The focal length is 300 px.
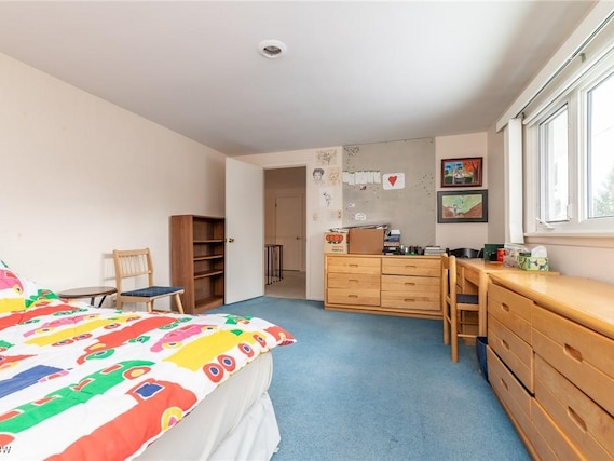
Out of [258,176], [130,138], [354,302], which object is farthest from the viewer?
[258,176]

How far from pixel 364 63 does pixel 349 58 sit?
13cm

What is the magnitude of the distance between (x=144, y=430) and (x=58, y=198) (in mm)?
2446

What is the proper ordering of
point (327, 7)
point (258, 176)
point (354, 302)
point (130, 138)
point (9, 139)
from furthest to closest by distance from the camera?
point (258, 176) > point (354, 302) > point (130, 138) > point (9, 139) > point (327, 7)

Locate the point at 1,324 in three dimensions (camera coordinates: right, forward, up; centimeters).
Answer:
(-137, 130, -42)

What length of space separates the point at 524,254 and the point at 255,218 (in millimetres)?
3271

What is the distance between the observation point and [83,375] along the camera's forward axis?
826 mm

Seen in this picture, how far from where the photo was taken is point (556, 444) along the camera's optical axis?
3.66ft

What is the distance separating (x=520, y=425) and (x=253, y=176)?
151 inches

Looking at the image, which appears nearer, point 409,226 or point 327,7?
point 327,7

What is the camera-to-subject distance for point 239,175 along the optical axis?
4153mm

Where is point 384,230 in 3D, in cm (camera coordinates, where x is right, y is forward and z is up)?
(99, 390, 0)

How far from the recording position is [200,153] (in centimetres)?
409

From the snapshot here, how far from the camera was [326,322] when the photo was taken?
332 centimetres

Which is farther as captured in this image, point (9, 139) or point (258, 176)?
point (258, 176)

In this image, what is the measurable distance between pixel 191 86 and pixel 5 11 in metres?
1.12

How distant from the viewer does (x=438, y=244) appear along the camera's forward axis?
391cm

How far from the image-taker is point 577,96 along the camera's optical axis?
201 cm

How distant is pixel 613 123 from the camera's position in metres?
1.72

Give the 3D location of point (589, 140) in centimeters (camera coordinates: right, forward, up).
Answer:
(176, 195, 56)

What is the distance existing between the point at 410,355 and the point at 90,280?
2.81 metres

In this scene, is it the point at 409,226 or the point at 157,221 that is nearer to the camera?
the point at 157,221

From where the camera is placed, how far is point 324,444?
142 cm
